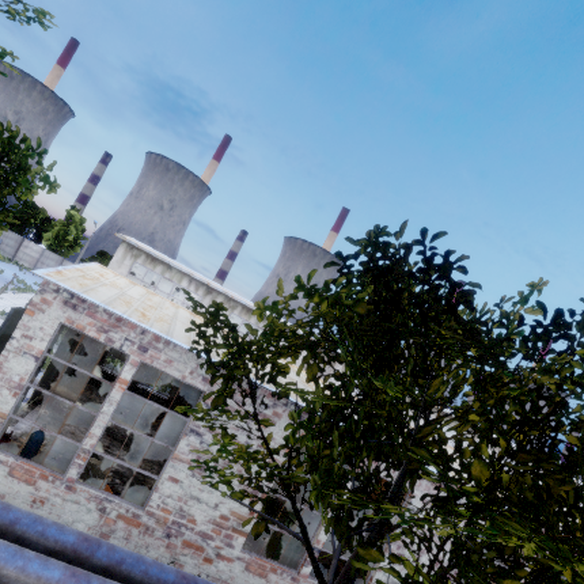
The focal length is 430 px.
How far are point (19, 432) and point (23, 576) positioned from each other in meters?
7.71

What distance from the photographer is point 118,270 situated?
30.5 m

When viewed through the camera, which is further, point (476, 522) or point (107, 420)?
point (107, 420)

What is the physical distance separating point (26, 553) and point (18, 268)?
5813cm

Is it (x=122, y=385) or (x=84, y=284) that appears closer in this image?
(x=122, y=385)

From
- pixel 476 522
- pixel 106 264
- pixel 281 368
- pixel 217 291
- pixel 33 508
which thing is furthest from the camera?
pixel 106 264

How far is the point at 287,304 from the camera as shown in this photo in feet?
17.6

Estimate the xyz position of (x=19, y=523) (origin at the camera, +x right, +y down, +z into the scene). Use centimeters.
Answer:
(-478, 406, 713)

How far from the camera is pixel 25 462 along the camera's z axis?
30.3 feet

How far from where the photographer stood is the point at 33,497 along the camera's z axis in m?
9.17

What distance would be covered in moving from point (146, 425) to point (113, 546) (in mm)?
12283

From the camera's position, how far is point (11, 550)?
249 inches

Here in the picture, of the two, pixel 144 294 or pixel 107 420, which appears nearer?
pixel 107 420

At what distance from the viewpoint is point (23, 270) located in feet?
179

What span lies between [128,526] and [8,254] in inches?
2364

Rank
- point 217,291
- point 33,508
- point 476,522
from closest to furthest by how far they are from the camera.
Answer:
point 476,522
point 33,508
point 217,291

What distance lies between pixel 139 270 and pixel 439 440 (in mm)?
45912

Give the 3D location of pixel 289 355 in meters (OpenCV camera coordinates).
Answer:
(-0.05, 0.74, 4.98)

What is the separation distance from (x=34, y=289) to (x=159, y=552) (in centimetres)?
3888

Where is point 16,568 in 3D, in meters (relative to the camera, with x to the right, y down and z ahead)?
(-4.21, 4.22, 6.20)

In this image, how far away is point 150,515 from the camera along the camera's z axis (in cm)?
987

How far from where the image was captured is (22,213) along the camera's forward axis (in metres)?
60.3

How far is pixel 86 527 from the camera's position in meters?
9.47
